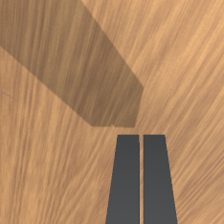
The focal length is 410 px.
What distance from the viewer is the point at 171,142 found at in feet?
0.440

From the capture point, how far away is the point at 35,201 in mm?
173

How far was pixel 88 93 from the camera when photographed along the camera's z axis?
0.119 m

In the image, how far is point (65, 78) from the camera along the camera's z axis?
115mm

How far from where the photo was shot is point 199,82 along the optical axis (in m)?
0.112

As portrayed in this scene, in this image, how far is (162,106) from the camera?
0.121m

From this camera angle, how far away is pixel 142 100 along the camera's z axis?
119 millimetres

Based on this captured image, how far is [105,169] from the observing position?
150 mm

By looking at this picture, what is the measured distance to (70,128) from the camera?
132mm
